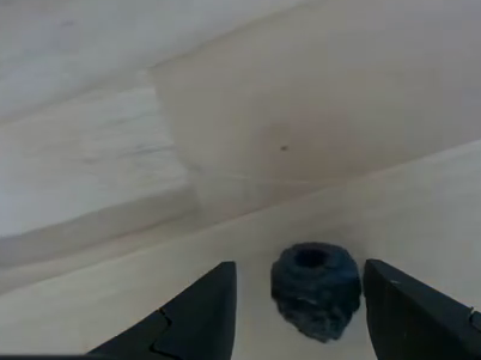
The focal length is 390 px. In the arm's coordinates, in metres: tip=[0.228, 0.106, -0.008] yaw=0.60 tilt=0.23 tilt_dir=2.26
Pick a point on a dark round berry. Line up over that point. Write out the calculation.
Dark round berry: at (314, 288)
Spot straight below the gripper: (290, 278)
Offset right in the picture ≈ 0.005 m
Offset up in the picture ≈ 0.000 m
Picture right, in the arm's axes = (cos(yaw), sin(yaw)) = (cos(0.60), sin(0.60)) = (0.825, 0.565)
Picture up, in the arm's axes = (-sin(yaw), cos(yaw)) = (-0.565, 0.825)
Move = offset right × picture right + offset up × picture up = 0.005 × (0.825, 0.565) + 0.000 × (-0.565, 0.825) = (0.004, 0.003) m
New position = tip + move = (0.228, 0.106) + (0.004, 0.003) = (0.232, 0.109) m
Distance to move = √(0.004² + 0.003²) = 0.005 m
Lined up already (within 0.02 m)? 0.005 < 0.02, so yes
